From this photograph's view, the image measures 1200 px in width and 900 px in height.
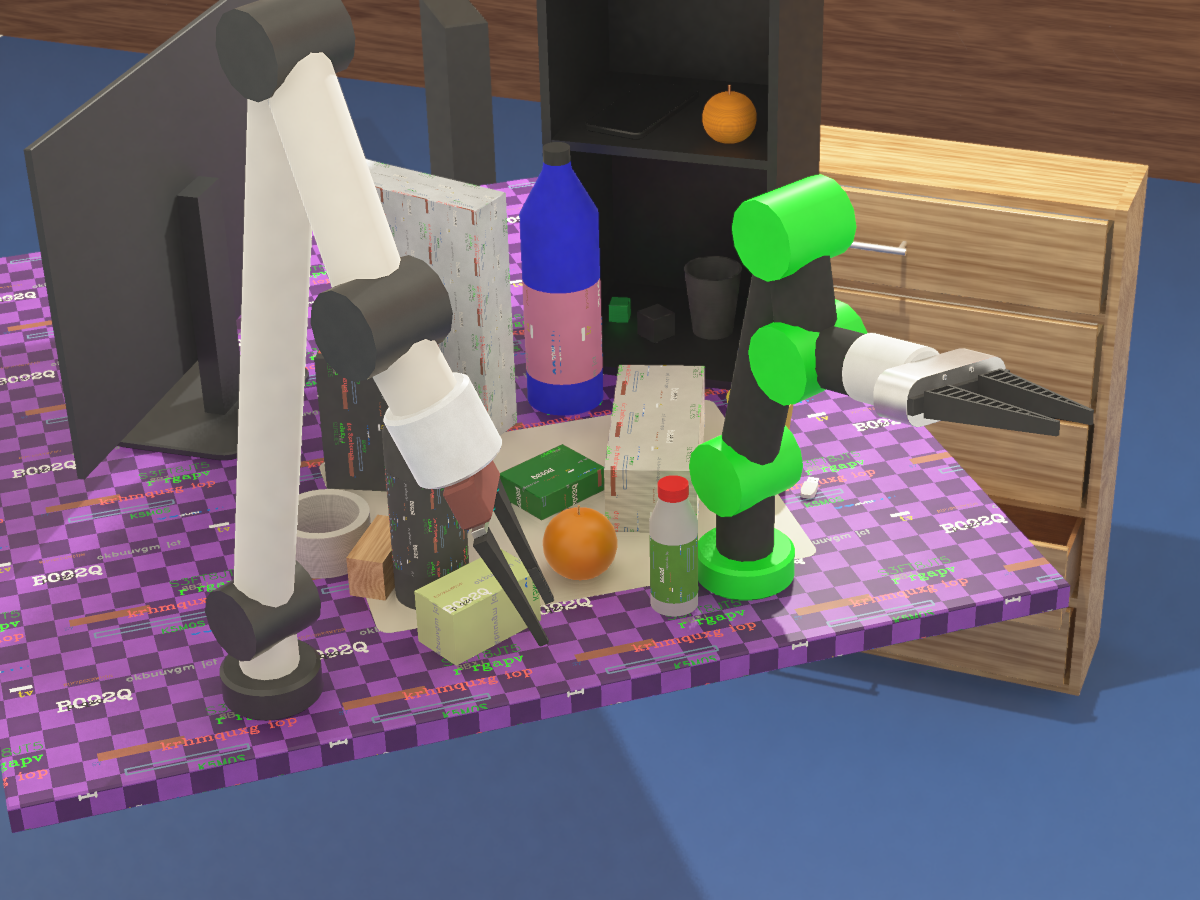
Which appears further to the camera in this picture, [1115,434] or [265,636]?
[1115,434]

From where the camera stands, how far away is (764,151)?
248.6 cm

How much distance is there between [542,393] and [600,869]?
100.0cm

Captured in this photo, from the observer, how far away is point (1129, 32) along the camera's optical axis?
17.293 feet

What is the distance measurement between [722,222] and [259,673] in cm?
95.8

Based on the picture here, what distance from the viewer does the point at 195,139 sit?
2.48m

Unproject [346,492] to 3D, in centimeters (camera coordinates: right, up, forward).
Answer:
(-26.4, -4.4, 234.8)

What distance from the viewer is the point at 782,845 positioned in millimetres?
3339

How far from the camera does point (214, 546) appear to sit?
7.725ft

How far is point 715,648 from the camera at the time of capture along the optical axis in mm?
2173

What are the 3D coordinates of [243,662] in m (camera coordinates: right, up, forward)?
(-0.330, -0.197, 2.089)

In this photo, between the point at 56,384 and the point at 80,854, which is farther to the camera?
the point at 80,854

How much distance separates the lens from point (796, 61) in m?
2.49

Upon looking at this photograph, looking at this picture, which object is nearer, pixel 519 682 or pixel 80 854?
pixel 519 682

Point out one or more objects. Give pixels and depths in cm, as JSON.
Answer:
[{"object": "plug", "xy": [809, 488], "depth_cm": 241.1}, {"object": "box", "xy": [552, 481], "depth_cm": 239.6}]

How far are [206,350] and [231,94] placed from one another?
292 mm

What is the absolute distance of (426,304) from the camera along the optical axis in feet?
5.48

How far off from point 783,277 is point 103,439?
778 millimetres
